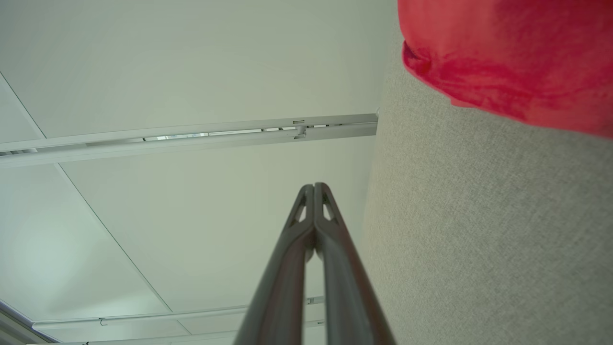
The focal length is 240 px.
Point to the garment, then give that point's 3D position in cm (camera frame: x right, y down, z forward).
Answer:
(508, 58), at (8.4, -4.7, 9.5)

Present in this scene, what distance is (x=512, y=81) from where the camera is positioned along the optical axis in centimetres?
9.9

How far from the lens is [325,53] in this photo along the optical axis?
617mm

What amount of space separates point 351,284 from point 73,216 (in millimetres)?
1142

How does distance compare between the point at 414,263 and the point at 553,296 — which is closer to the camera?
the point at 553,296

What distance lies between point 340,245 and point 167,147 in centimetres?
76.2

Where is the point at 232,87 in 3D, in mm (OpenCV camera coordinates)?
(-202, -230, 649)

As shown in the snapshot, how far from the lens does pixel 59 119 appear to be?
2.135 ft

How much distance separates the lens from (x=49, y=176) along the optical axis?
2.350 ft

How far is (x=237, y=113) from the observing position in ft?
2.27

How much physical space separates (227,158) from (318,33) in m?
0.45

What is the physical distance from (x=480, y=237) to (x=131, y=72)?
78.1cm

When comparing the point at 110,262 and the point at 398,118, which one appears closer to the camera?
the point at 398,118

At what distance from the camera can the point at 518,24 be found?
84 millimetres

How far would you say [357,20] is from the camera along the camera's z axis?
1.897 ft

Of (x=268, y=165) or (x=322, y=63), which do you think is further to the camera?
(x=268, y=165)

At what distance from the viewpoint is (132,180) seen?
76.8cm

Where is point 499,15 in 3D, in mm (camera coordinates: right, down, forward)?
(74, -60, 87)
